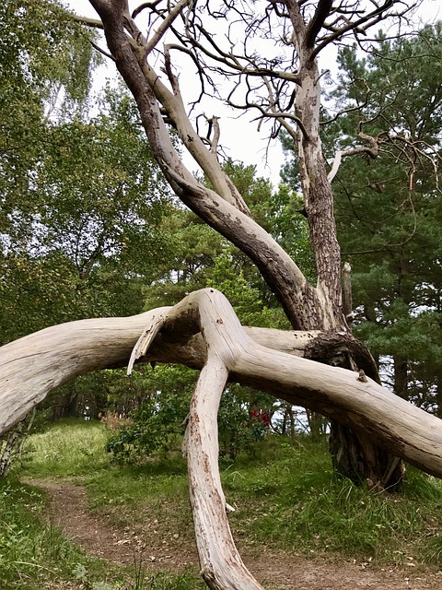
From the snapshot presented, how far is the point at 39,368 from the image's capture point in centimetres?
312

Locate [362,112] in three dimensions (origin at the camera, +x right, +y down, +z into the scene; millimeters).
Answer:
(2864, -3703, 9648)

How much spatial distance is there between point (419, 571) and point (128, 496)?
158 inches

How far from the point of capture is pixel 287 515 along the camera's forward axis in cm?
479

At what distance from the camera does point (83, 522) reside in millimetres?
5734

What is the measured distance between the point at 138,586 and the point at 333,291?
11.1 ft

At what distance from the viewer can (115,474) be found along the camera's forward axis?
26.2 feet

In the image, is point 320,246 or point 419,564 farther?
point 320,246

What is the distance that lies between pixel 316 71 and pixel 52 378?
5182mm

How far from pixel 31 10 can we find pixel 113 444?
6.66 m

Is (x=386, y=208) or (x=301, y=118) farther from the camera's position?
(x=386, y=208)

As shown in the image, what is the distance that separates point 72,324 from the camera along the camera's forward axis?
11.8 feet

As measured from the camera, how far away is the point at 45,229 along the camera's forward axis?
9.48 metres

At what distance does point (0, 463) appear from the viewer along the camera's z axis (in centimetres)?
645

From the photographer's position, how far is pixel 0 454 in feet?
21.4

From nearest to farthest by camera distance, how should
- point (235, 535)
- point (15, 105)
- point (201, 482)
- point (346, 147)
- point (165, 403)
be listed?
point (201, 482), point (235, 535), point (15, 105), point (165, 403), point (346, 147)

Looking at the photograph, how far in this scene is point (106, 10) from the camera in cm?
506

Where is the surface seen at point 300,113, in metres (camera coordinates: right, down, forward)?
(1.05, -2.38, 6.26)

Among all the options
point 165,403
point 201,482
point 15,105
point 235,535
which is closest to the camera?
point 201,482

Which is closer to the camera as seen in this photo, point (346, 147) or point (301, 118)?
point (301, 118)

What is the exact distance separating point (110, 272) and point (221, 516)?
11.4 m

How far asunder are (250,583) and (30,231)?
728 cm

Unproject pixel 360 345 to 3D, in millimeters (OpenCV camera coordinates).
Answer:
(1353, 487, 4617)
